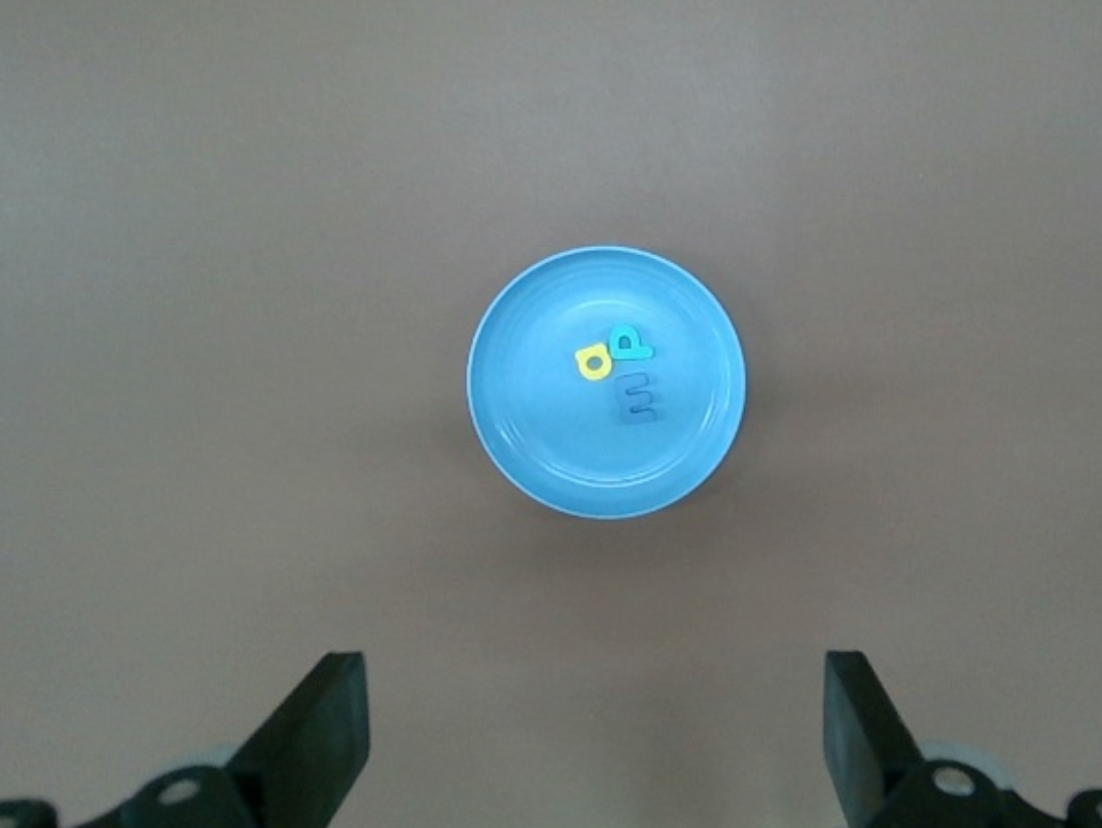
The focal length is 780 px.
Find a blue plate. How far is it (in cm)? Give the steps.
Pixel: (608, 385)
Edge pixels: (509, 285), (704, 479)
Apparent size = sqrt((704 - 509)^2 + (479 - 285)^2) = 275 px
Actual size ≈ 19.5 cm
Depth = focal length * actual size / apparent size = 780 * 19.5 / 275 = 55.3 cm
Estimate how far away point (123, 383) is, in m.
0.572
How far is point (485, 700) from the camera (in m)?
0.620
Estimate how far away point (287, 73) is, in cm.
53.3
